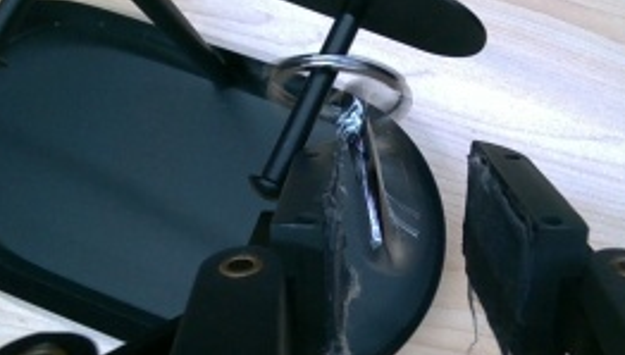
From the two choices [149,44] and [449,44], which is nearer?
[449,44]

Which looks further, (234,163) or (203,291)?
(234,163)

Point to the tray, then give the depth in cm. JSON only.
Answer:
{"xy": [98, 177], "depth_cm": 30.7}

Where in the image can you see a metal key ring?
(342, 84)

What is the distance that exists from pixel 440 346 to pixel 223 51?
193 millimetres

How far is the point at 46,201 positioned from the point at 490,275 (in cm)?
28.7

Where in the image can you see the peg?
(306, 115)

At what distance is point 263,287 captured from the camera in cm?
6.8

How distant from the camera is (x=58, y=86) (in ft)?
1.040

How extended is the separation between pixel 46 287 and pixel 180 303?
75mm

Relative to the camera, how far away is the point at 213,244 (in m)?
0.293

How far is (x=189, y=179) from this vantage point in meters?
0.300

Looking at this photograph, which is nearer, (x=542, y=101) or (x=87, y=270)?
(x=542, y=101)

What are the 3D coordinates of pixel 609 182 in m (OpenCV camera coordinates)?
(0.162, 0.003, 0.268)

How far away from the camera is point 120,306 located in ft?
0.969

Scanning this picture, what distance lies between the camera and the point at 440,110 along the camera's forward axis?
28.6 cm

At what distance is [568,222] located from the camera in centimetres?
7.0

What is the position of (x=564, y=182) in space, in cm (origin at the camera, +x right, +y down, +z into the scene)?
(13.8, 0.3, 27.2)

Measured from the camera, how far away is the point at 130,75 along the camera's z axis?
311 millimetres

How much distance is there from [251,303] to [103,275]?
0.854 ft
